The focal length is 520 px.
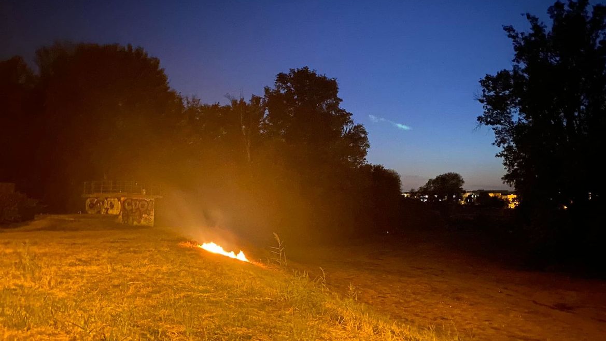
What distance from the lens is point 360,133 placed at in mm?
49443

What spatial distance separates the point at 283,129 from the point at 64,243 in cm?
3093

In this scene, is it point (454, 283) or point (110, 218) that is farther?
point (110, 218)

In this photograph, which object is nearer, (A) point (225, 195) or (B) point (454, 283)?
(B) point (454, 283)

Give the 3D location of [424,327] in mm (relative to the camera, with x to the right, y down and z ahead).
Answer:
(2735, 3536, 11610)

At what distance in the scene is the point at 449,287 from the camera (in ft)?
61.9

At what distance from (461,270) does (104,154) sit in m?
29.4

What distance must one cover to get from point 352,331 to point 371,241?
125 feet

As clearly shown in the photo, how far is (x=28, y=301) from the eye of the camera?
848 cm

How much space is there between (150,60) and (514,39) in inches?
1183

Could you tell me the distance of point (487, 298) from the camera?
54.9 ft

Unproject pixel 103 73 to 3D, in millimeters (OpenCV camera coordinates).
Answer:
(-15875, -7707, 41444)

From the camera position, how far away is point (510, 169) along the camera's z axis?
28.8m

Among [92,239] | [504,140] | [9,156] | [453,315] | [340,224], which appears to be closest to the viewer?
[453,315]

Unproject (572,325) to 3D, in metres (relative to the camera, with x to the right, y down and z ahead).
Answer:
(6.96, 4.01, 13.26)

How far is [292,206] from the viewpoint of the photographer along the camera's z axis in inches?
1777

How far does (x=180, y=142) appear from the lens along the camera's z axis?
45.9 meters

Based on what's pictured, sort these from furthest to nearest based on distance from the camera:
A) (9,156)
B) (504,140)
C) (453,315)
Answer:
1. (9,156)
2. (504,140)
3. (453,315)

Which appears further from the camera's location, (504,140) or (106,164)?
(106,164)

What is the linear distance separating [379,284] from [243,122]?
96.4ft

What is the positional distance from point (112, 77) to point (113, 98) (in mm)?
1747

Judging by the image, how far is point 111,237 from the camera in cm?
2085

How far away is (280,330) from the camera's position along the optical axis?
7.95 metres
